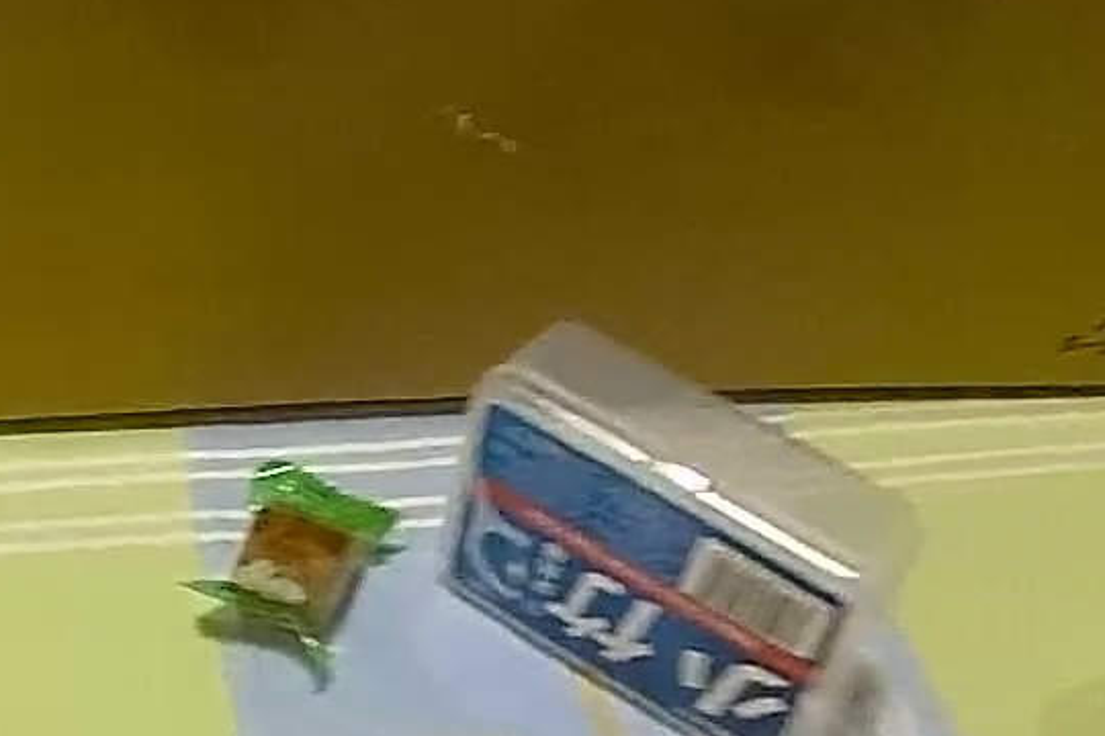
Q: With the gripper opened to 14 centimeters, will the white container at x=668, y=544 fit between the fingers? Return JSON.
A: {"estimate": true}
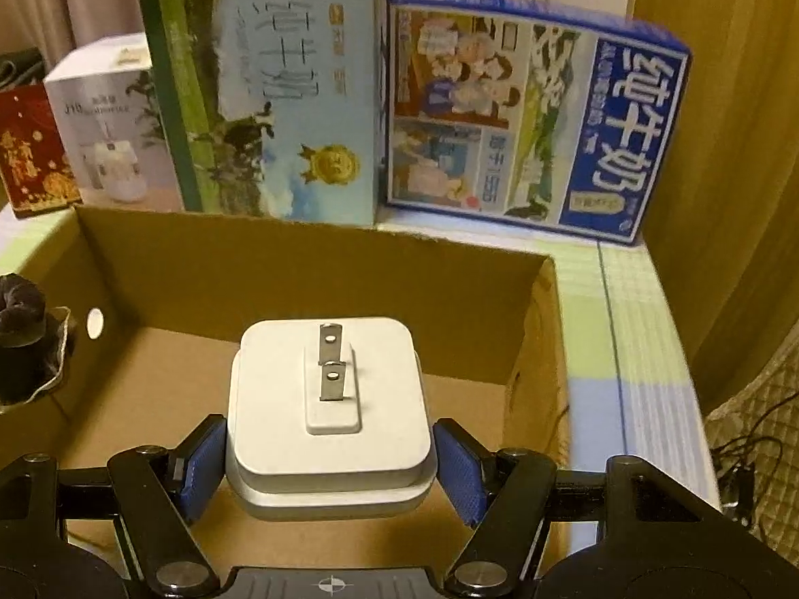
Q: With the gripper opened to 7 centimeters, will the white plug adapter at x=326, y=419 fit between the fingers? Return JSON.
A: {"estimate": true}
